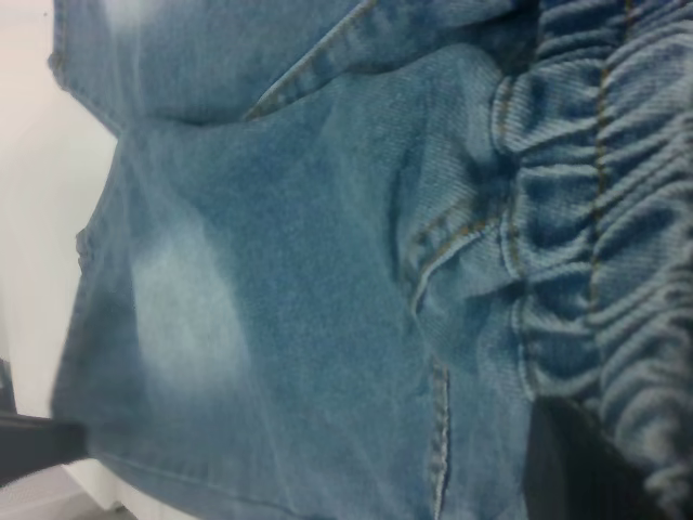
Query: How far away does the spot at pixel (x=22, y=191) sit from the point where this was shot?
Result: 24.7 inches.
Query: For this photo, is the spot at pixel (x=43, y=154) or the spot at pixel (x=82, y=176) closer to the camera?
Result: The spot at pixel (x=82, y=176).
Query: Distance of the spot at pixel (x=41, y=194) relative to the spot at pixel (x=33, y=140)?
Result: 1.9 inches.
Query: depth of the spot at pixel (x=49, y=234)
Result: 22.5 inches.
